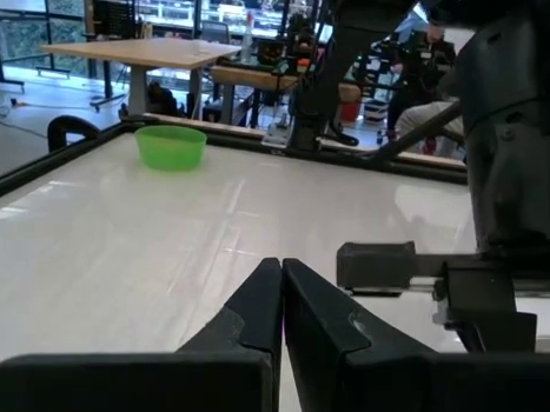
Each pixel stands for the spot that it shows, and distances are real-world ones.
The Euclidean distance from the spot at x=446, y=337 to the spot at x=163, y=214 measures 0.33m.
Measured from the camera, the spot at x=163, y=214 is 0.46m away.
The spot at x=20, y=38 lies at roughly 3.48m from the camera.
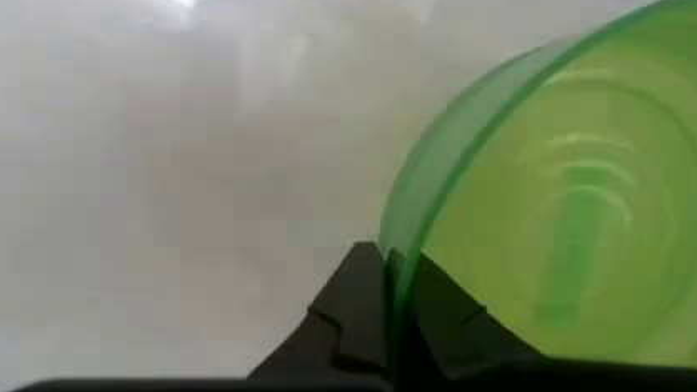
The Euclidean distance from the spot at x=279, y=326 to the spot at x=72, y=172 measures 0.06m.
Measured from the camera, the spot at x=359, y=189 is 0.14m away.
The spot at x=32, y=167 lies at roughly 0.11m from the camera.
